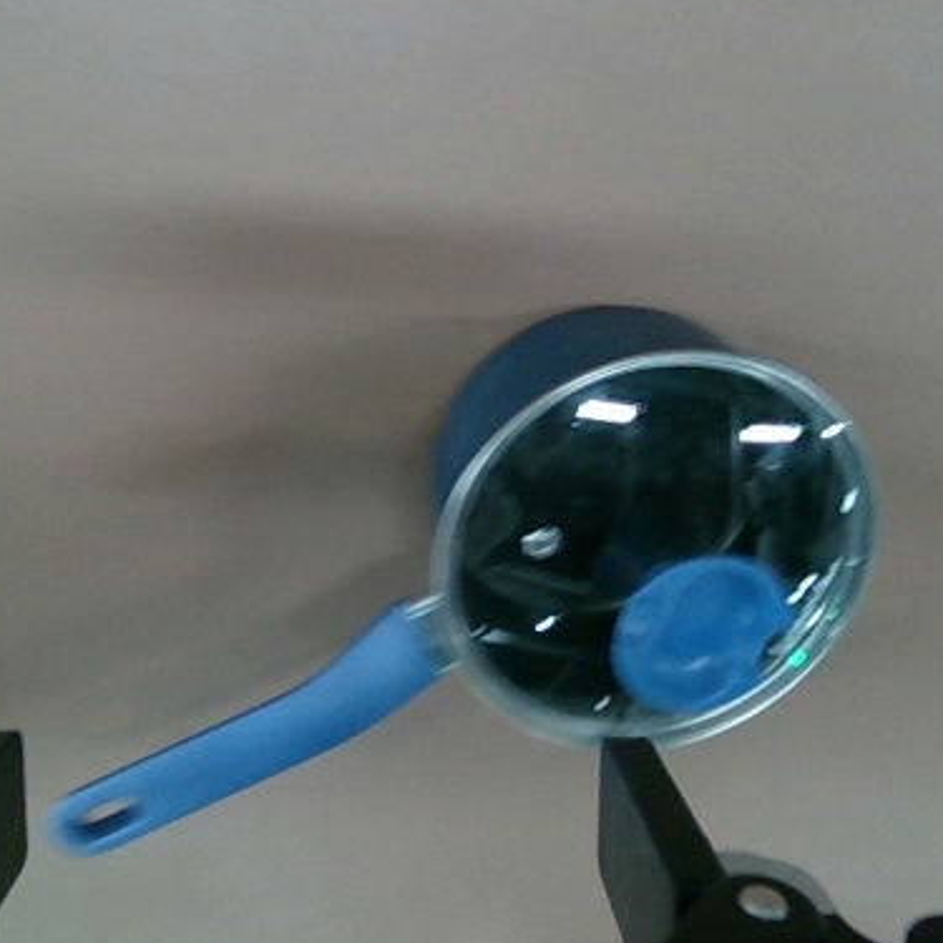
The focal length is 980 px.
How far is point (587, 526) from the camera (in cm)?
37.3
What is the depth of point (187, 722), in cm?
48.6
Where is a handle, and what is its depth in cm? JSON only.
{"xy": [257, 727], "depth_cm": 37.5}
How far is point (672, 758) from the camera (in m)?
0.518
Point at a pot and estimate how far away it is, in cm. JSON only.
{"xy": [572, 363], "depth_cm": 36.1}
